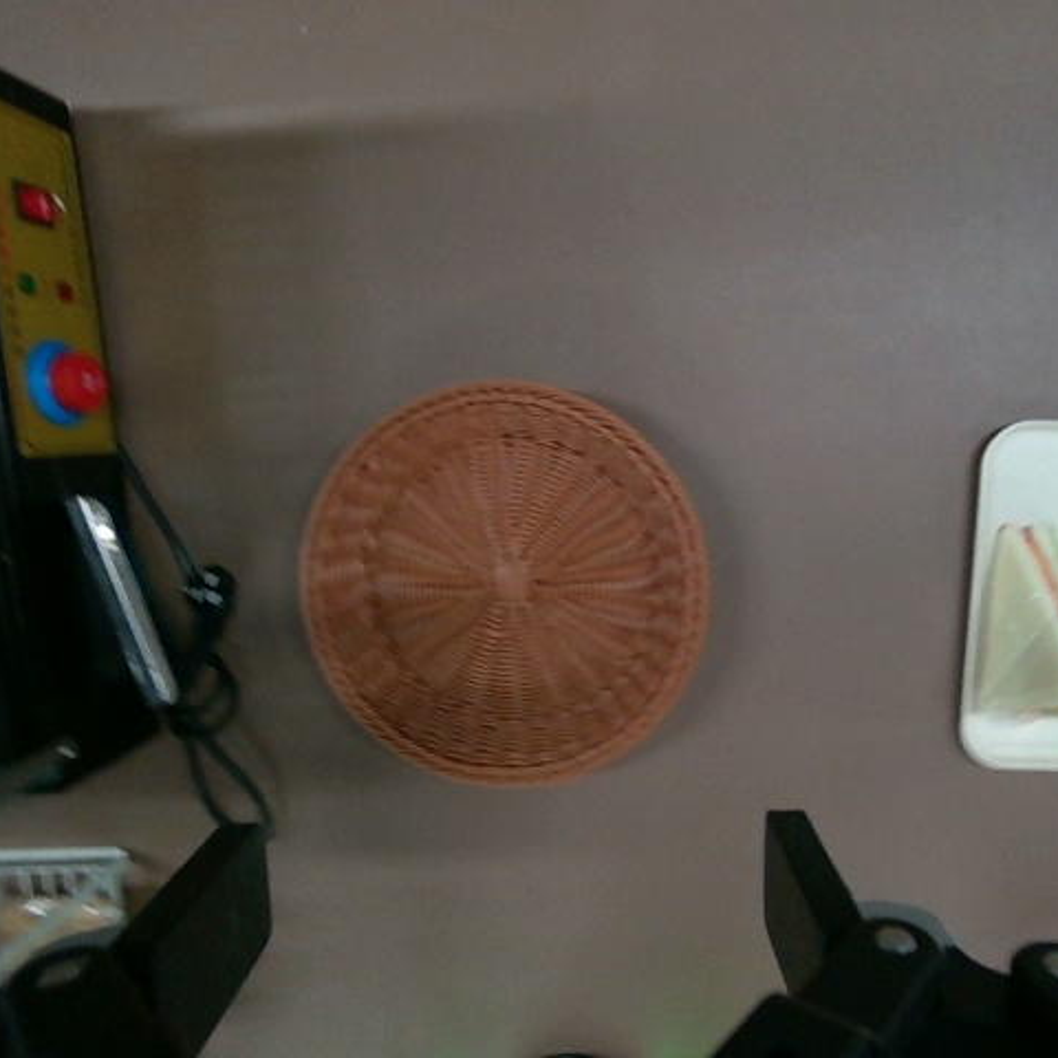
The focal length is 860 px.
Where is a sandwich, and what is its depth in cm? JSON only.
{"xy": [1048, 627], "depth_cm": 64.3}
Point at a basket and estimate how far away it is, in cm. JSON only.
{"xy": [505, 583], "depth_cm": 65.1}
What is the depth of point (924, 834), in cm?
67.3
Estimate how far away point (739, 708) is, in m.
0.667
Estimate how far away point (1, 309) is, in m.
0.538
